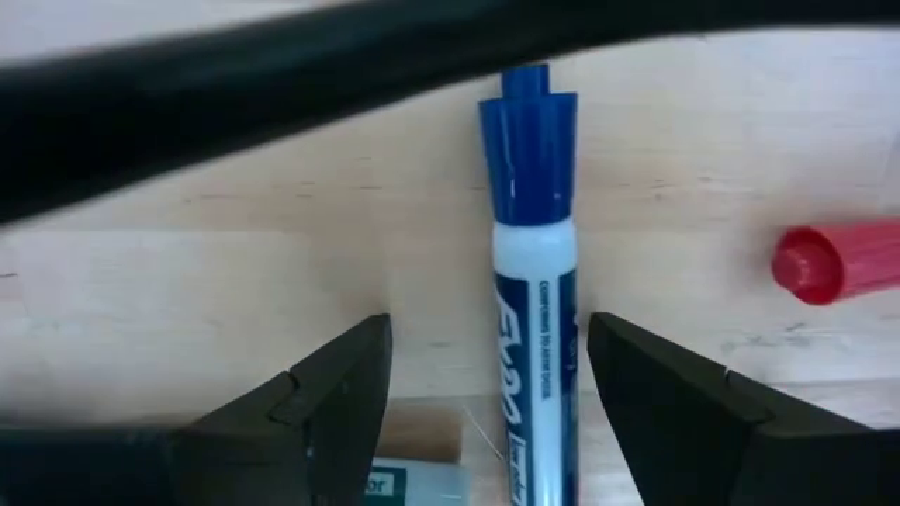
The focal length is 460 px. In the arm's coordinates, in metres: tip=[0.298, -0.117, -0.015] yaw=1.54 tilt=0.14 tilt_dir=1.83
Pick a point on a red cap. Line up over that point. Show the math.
Red cap: pixel (833, 263)
Spot straight below the gripper: (495, 336)
Offset right in the picture ≈ 0.069 m
Offset up in the picture ≈ 0.021 m
Picture right, in the arm's axes = (cos(yaw), sin(yaw)) = (cos(1.54), sin(1.54)) = (0.031, 1.000)
Picture up, in the arm's axes = (-sin(yaw), cos(yaw)) = (-1.000, 0.031)
Move = offset right × picture right + offset up × picture up = 0.069 × (0.031, 1.000) + 0.021 × (-1.000, 0.031) = (-0.019, 0.070) m
New position = tip + move = (0.298, -0.117) + (-0.019, 0.070) = (0.279, -0.047) m
Length of the move = √((-0.019)² + 0.070²) = 0.073 m
Lined up before moving (within 0.02 m)? 0.073 ≥ 0.02, so no
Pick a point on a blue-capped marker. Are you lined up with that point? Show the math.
Blue-capped marker: pixel (532, 309)
Spot straight below the gripper: (495, 336)
Offset right in the picture ≈ 0.004 m
Offset up in the picture ≈ 0.013 m
Picture right, in the arm's axes = (cos(yaw), sin(yaw)) = (cos(1.54), sin(1.54)) = (0.031, 1.000)
Picture up, in the arm's axes = (-sin(yaw), cos(yaw)) = (-1.000, 0.031)
Move = offset right × picture right + offset up × picture up = 0.004 × (0.031, 1.000) + 0.013 × (-1.000, 0.031) = (-0.013, 0.004) m
New position = tip + move = (0.298, -0.117) + (-0.013, 0.004) = (0.285, -0.113) m
Length of the move = √((-0.013)² + 0.004²) = 0.014 m
Lined up (within 0.02 m)? 0.014 < 0.02, so yes
